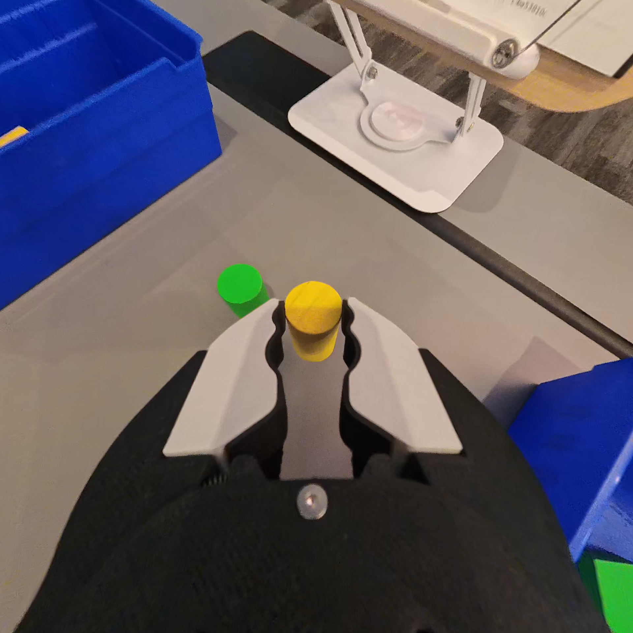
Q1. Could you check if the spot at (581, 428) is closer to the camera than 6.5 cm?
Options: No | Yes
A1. No

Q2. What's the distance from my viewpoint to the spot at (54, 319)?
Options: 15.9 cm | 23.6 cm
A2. 23.6 cm

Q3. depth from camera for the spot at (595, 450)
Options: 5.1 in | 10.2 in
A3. 5.1 in

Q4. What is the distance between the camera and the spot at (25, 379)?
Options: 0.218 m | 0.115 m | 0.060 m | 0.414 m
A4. 0.218 m

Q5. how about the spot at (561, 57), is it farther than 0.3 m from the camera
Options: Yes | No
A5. No

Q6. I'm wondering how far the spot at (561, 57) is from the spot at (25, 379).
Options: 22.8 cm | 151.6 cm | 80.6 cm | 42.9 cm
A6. 42.9 cm

